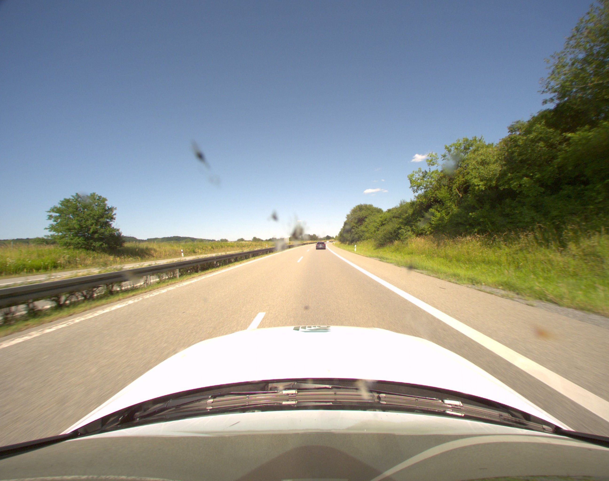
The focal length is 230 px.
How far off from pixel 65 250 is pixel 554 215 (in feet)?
124

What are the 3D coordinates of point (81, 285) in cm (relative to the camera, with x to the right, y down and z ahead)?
(-557, 113, 559)

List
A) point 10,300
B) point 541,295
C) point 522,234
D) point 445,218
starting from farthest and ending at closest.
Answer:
point 445,218 → point 522,234 → point 541,295 → point 10,300

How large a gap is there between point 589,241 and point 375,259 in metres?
10.9

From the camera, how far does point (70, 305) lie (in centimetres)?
586

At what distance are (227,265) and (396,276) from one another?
10.1 metres

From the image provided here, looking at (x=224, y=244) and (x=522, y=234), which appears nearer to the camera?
(x=522, y=234)

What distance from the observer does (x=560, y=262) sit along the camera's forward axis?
8.55 metres

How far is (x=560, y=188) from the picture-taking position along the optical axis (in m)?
11.4

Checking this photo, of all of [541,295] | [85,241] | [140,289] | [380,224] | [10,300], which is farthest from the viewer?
[380,224]

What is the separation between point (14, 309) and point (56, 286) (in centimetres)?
73

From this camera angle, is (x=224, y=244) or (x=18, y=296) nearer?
(x=18, y=296)

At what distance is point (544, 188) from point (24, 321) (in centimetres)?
1955

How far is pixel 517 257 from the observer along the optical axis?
10306 millimetres

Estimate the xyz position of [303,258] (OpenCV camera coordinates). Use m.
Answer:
(-0.42, 1.68, 20.09)

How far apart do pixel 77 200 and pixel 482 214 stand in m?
38.5

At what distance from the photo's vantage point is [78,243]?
79.0 feet

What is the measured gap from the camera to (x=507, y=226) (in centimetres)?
1222

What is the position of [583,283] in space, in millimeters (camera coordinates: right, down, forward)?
(8527, 1363, 7063)

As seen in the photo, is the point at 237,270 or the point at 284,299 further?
the point at 237,270

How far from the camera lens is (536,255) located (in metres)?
9.67

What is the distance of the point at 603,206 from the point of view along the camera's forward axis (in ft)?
29.6

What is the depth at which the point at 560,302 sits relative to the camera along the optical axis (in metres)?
5.27
